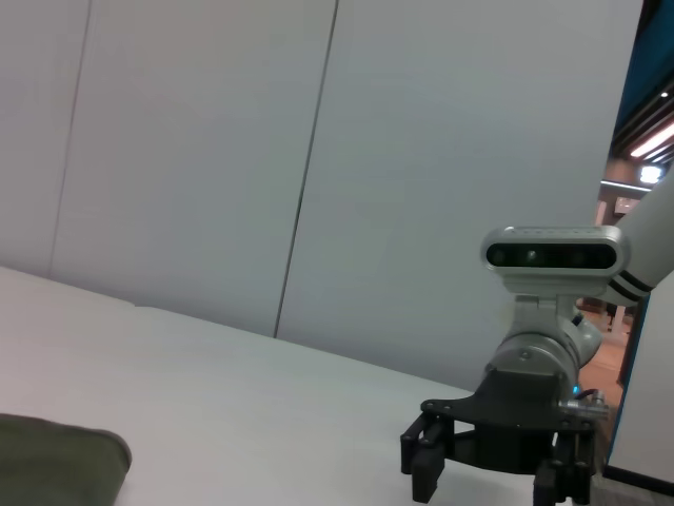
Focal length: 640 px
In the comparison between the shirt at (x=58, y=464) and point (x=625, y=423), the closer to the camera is the shirt at (x=58, y=464).
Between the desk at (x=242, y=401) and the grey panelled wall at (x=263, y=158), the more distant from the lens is the grey panelled wall.
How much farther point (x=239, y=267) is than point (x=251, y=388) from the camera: 27.5 cm.
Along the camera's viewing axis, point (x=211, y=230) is 94.9 cm out.
